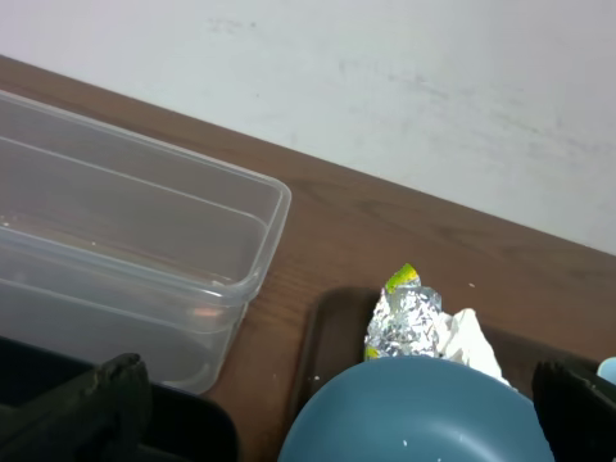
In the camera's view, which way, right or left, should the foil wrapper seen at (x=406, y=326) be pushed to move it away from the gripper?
Right.

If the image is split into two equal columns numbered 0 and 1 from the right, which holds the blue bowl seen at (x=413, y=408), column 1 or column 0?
Column 0.

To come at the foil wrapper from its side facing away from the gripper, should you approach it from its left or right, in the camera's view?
Right.

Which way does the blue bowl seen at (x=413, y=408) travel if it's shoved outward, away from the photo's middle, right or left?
Right.

